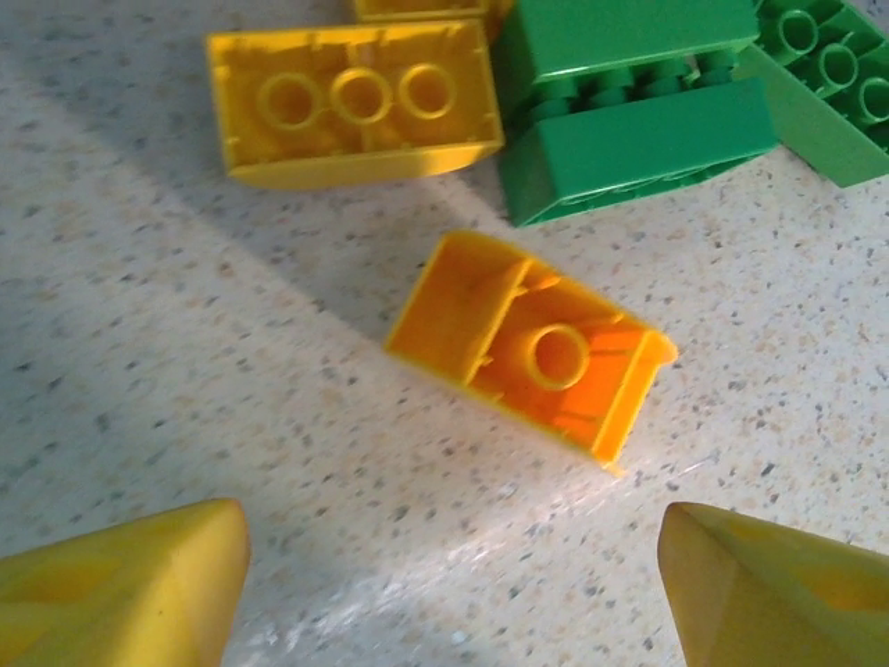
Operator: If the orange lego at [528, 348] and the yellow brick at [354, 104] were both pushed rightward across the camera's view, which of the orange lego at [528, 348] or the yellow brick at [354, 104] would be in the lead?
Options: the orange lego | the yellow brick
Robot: the orange lego
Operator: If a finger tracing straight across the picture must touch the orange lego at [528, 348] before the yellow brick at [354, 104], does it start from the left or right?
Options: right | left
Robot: right
